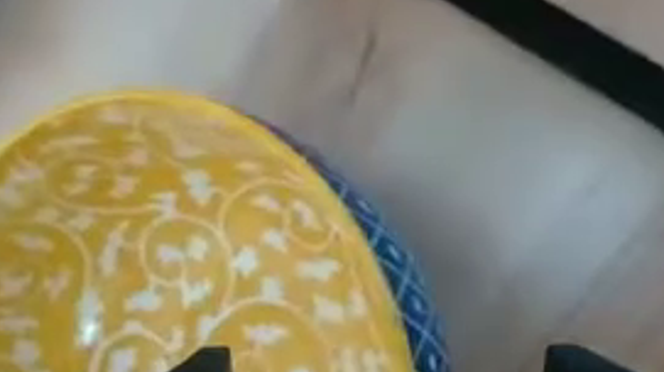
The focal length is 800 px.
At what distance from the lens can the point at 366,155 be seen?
0.207 meters

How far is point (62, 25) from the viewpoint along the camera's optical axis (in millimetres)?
265

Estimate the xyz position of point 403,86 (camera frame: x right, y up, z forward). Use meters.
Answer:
(0.018, 0.025, 0.205)

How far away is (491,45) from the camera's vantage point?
195 millimetres

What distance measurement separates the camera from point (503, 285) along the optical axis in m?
0.186

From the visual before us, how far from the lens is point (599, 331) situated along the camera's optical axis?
17.5 centimetres

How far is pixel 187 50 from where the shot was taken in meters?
0.239

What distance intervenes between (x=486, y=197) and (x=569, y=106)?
28mm

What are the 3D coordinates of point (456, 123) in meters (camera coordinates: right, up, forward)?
(0.030, 0.015, 0.197)

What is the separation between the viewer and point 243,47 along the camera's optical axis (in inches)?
9.03

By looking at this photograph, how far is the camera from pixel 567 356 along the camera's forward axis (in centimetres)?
10.1

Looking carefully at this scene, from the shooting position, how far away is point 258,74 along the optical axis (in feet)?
0.741

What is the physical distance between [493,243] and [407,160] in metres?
0.031

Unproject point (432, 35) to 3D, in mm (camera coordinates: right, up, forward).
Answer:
(25, 37, 203)

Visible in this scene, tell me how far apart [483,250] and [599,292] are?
0.028 m

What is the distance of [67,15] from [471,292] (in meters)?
0.164

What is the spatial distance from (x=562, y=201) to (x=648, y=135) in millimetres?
23
